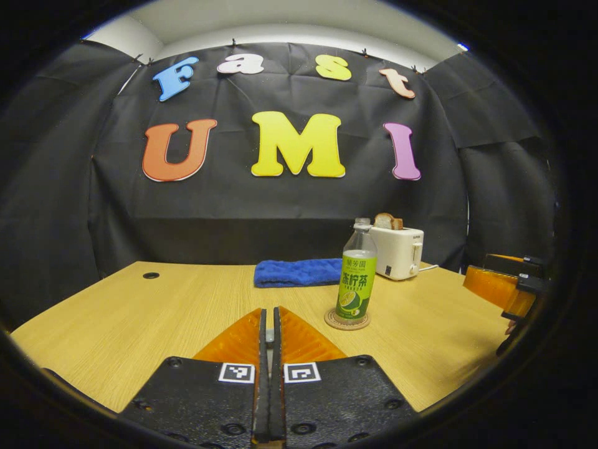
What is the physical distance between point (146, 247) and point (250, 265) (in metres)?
0.390

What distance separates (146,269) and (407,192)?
1.010 m

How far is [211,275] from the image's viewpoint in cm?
51.1

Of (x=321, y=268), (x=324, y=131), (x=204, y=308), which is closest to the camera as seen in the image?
(x=204, y=308)

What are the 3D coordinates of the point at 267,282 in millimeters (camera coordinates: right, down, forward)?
(-74, 163, 467)

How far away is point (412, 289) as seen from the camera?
438 mm

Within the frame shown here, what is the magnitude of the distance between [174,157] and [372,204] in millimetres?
746

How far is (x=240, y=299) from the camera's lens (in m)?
0.383

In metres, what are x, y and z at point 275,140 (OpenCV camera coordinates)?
(-0.075, -0.335, 0.640)

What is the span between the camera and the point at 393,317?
1.025ft

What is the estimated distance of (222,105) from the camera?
61.0 centimetres

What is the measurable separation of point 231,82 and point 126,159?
567mm

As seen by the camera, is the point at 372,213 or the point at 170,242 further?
the point at 372,213

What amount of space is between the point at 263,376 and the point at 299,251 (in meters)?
0.600

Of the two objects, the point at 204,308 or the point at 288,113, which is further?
the point at 288,113

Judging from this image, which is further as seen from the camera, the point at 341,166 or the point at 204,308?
the point at 341,166

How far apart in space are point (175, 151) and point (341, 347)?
792mm

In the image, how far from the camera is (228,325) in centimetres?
27.8

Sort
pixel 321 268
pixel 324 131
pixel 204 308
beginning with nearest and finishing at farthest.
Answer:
pixel 204 308 < pixel 321 268 < pixel 324 131

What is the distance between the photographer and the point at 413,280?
49.8 centimetres

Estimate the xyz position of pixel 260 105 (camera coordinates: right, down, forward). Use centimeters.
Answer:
(-12.8, -52.5, 63.0)

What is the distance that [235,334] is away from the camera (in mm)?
99

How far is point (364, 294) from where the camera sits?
29.2 cm
